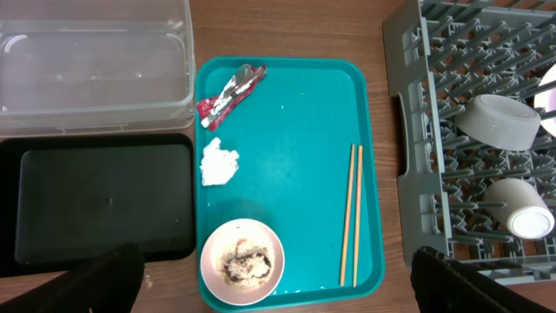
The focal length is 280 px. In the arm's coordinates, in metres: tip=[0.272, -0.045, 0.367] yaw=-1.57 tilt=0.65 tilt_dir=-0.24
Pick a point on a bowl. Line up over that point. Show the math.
Bowl: pixel (240, 229)
Going straight down, the gripper lands at: (238, 219)
Gap right in the image ≈ 0.004 m
Gap up in the image ≈ -0.016 m
Image right, in the arm's axes = (cos(yaw), sin(yaw)) = (cos(-1.57), sin(-1.57)) = (0.001, -1.000)
Image up, in the arm's axes = (-sin(yaw), cos(yaw)) = (1.000, 0.001)
Move = gap right × image right + gap up × image up = 0.004 × (0.001, -1.000) + (-0.016) × (1.000, 0.001) = (-0.016, -0.004) m
Goal = tip + move = (0.272, -0.045) + (-0.016, -0.004) = (0.256, -0.049) m
Length of the move = √((-0.016)² + (-0.004)²) = 0.016 m
Lined up before moving (within 0.02 m)? 0.016 < 0.02, so yes
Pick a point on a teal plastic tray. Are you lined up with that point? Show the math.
Teal plastic tray: pixel (292, 129)
Going straight down, the gripper lands at: (238, 219)
Gap right in the image ≈ 0.091 m
Gap up in the image ≈ 0.153 m
Image right, in the arm's axes = (cos(yaw), sin(yaw)) = (cos(-1.57), sin(-1.57)) = (0.001, -1.000)
Image up, in the arm's axes = (-sin(yaw), cos(yaw)) = (1.000, 0.001)
Move = gap right × image right + gap up × image up = 0.091 × (0.001, -1.000) + 0.153 × (1.000, 0.001) = (0.153, -0.091) m
Goal = tip + move = (0.272, -0.045) + (0.153, -0.091) = (0.425, -0.136) m
Length of the move = √(0.153² + (-0.091)²) = 0.178 m
Lined up (within 0.02 m)? 0.178 ≥ 0.02, so no
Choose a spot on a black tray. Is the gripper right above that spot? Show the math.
Black tray: pixel (97, 190)
Going straight down, the gripper lands at: (238, 219)
Gap right in the image ≈ -0.215 m
Gap up in the image ≈ 0.040 m
Image right, in the arm's axes = (cos(yaw), sin(yaw)) = (cos(-1.57), sin(-1.57)) = (0.001, -1.000)
Image up, in the arm's axes = (-sin(yaw), cos(yaw)) = (1.000, 0.001)
Move = gap right × image right + gap up × image up = -0.215 × (0.001, -1.000) + 0.040 × (1.000, 0.001) = (0.040, 0.215) m
Goal = tip + move = (0.272, -0.045) + (0.040, 0.215) = (0.312, 0.170) m
Length of the move = √(0.040² + 0.215²) = 0.219 m
Lined up (within 0.02 m)? 0.219 ≥ 0.02, so no
